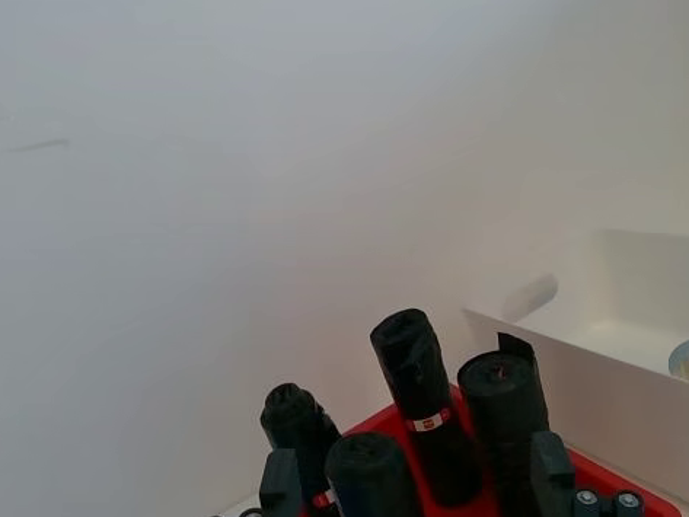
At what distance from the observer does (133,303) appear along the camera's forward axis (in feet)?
1.570

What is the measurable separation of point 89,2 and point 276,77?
0.145 metres

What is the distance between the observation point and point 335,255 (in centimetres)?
54.5

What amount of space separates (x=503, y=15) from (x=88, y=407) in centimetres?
52.9

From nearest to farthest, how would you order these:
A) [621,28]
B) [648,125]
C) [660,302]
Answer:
[660,302] → [621,28] → [648,125]

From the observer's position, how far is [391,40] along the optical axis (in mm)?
532

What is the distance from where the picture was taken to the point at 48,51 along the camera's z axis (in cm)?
43.1

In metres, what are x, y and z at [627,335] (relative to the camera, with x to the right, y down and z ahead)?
(0.299, 0.082, 0.582)

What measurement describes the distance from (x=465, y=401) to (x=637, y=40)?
1.822 feet

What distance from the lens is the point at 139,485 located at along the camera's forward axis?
1.652 ft

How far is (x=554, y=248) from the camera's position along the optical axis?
59.1 centimetres

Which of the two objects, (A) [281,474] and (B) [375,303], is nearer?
(A) [281,474]

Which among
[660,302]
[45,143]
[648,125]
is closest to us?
[45,143]

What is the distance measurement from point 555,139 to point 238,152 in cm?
35.5

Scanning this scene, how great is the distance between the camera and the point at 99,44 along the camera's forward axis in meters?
0.443

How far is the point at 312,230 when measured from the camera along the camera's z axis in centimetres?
53.2

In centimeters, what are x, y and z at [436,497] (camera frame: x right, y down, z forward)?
(7.3, 18.9, 44.4)

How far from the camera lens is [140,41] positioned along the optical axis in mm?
453

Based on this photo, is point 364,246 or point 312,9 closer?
point 312,9

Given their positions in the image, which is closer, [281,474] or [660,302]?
[281,474]

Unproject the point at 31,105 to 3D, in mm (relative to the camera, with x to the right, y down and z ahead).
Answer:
(-224, -110, 431)

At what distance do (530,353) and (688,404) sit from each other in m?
0.112

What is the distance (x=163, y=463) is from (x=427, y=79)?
16.83 inches
